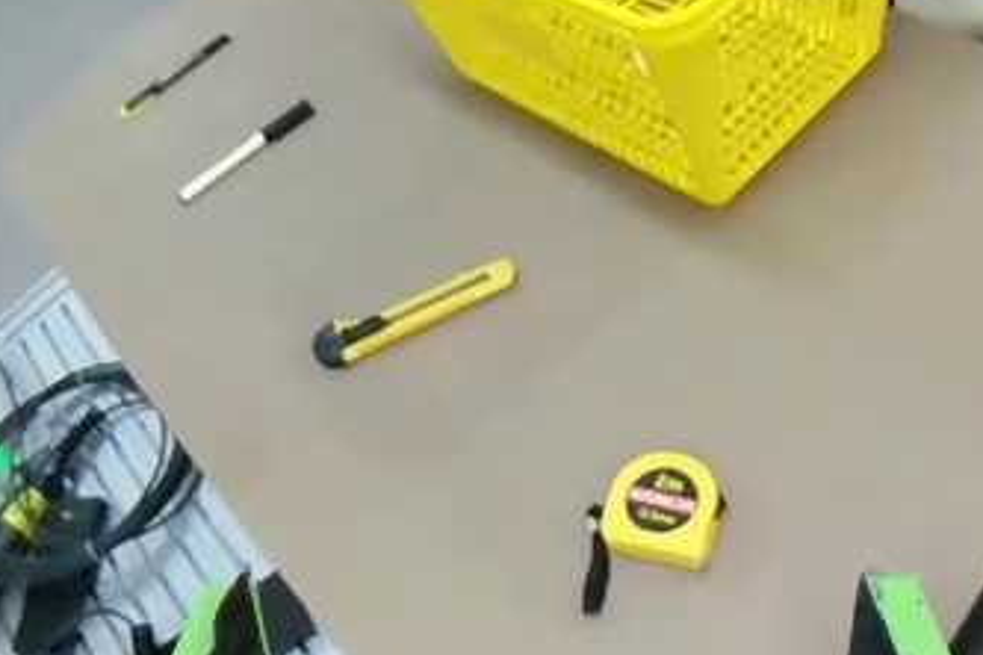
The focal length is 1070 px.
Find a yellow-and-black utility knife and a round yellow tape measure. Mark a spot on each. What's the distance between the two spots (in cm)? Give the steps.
Yellow-and-black utility knife: at (346, 343), depth ≈ 69.9 cm
Round yellow tape measure: at (659, 514), depth ≈ 54.9 cm
Difference across the image ≈ 20.7 cm
Depth difference = 69.9 - 54.9 = 15.0 cm
Total distance = √(difference across the image² + depth difference²) = √(20.7² + 15.0²) = 25.6 cm
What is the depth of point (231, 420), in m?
0.699
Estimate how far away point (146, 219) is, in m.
0.869
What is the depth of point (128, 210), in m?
0.883
